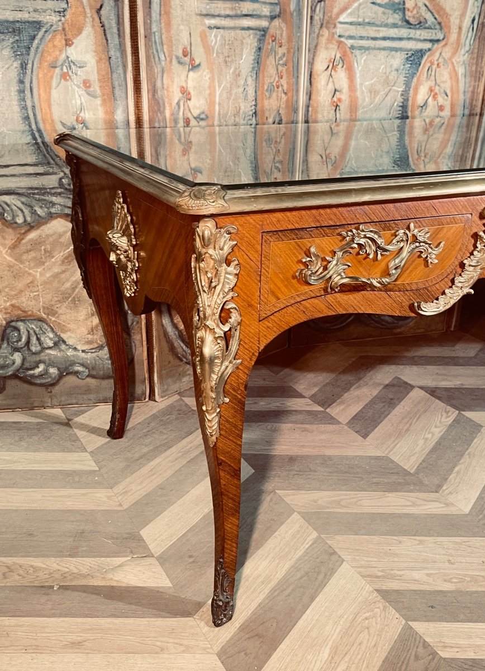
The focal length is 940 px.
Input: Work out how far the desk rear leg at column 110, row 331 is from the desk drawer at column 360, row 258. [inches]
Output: ~33.9 in
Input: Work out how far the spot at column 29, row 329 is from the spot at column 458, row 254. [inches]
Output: ~49.7 in
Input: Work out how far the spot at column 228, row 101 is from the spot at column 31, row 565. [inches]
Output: ~50.8 in
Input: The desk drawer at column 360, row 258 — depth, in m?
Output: ~1.745 m
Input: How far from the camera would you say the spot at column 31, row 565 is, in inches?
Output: ~81.3 in
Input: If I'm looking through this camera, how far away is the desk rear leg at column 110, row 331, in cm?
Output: ~239.3 cm
